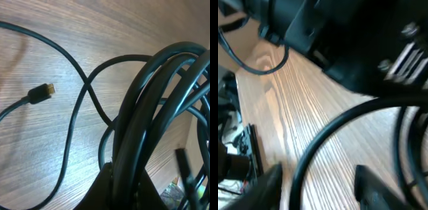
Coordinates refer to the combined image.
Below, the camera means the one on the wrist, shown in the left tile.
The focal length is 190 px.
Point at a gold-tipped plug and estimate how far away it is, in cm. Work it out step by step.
Pixel: (44, 90)
Endpoints: (29, 98), (53, 88)
Size in pixels = √((53 - 29)² + (98 - 88)²) = 26 px
Physical size ≈ 2.8 cm
Distance = focal length · physical size / size in pixels = 190 · 2.8 / 26 = 20.5 cm
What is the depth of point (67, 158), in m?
0.284
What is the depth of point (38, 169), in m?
0.250
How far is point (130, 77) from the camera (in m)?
0.371
